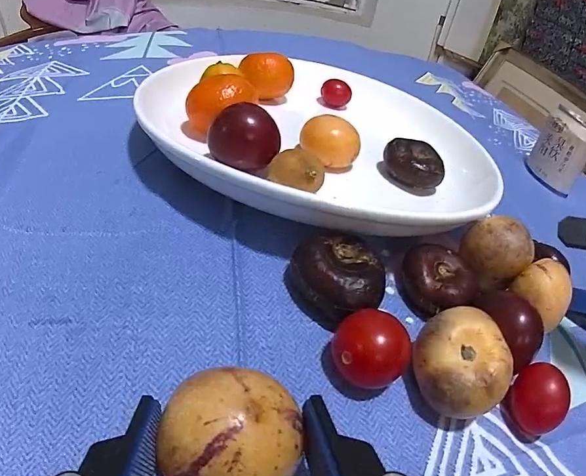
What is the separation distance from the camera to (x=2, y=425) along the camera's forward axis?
101 millimetres

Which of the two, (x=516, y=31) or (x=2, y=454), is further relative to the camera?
(x=516, y=31)

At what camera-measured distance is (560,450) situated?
14.6 centimetres

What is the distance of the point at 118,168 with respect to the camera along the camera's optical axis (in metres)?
0.23

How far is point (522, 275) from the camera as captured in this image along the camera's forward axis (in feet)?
0.62

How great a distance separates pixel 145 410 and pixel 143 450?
15 mm

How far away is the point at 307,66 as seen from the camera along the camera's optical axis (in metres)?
0.37

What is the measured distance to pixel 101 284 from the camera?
0.523 feet

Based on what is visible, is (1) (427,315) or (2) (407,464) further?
(1) (427,315)

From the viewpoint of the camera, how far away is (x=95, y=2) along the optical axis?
84.1cm

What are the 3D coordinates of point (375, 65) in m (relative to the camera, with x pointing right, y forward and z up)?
(0.126, 0.546, 0.253)

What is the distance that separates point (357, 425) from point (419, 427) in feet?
0.09

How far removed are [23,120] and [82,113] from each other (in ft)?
0.17

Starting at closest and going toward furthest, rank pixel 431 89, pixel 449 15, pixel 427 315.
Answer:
pixel 427 315, pixel 431 89, pixel 449 15

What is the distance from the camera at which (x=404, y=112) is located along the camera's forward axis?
1.158 feet

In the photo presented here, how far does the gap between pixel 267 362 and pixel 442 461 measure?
0.08 metres

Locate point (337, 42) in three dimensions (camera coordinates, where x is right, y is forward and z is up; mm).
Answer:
(80, 590, 312)

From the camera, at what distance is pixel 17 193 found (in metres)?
0.20

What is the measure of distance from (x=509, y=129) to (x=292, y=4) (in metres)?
1.04

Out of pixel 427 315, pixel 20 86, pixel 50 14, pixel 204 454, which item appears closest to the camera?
pixel 204 454

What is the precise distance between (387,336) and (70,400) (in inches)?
4.61

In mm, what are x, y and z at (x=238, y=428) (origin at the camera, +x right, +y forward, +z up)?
(-13, 91, -47)

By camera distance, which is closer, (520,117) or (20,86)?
(20,86)
